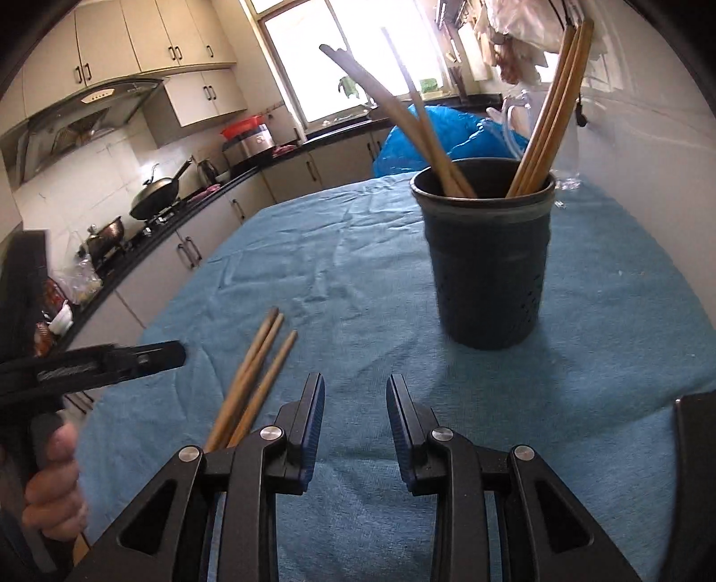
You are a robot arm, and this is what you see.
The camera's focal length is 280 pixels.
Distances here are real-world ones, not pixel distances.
1. I'd like to know the distance between the spot at column 390, row 275 and the spot at column 417, row 358.
~10.1 centimeters.
2. How far into the scene is the spot at column 455, row 394, counting from the camera?
~14.6 centimeters.
3. In three-dimensional space, how far apart are the spot at column 291, row 96 and the spot at column 299, row 128?
~45.8 centimeters.
